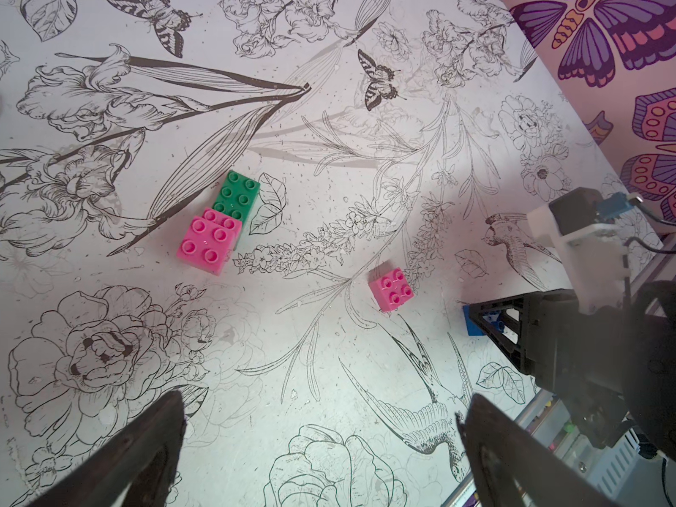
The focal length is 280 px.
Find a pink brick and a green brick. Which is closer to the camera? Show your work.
Pink brick: pixel (213, 233), depth ≈ 21.1 cm
Green brick: pixel (238, 192), depth ≈ 26.4 cm
Comparison: 21.1 < 26.4
Answer: pink brick
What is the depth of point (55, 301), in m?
0.221
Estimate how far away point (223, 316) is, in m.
0.252
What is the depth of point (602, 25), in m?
0.450
